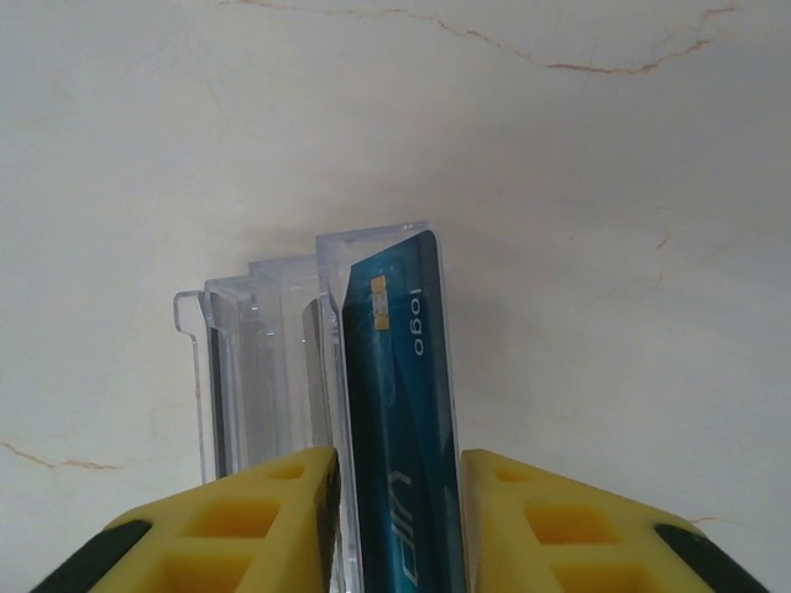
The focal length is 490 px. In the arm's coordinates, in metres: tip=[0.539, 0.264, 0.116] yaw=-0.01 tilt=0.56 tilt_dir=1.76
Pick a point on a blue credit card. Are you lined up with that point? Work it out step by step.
Blue credit card: pixel (393, 326)
Going straight down, the gripper lands at: (400, 470)
Offset right in the image: about -0.001 m
Offset up in the image: about 0.028 m
Image right, in the arm's axes = (cos(yaw), sin(yaw)) = (cos(-0.01), sin(-0.01)) = (1.000, -0.010)
Image up, in the arm's axes = (-sin(yaw), cos(yaw)) = (0.010, 1.000)
Move = offset right * image right + offset up * image up = -0.001 * (1.000, -0.010) + 0.028 * (0.010, 1.000) = (-0.001, 0.028) m
Target = tip + move = (0.539, 0.264) + (-0.001, 0.028) = (0.538, 0.292) m
Length of the move = sqrt((-0.001)^2 + 0.028^2) = 0.028 m
Lined up (within 0.02 m)? 0.028 >= 0.02, so no
